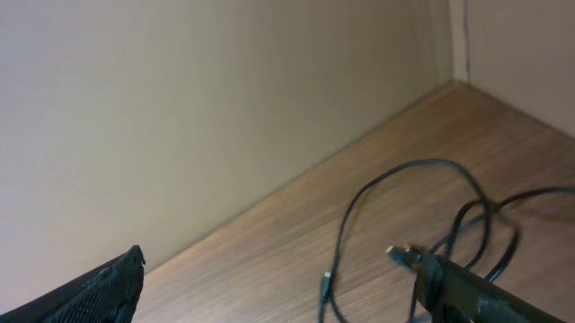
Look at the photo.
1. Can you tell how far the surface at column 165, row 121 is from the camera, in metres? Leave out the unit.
0.448
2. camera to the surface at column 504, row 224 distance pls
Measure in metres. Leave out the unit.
0.373
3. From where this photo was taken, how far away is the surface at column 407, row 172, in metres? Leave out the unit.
0.485
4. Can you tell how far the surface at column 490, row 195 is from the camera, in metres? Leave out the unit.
0.402
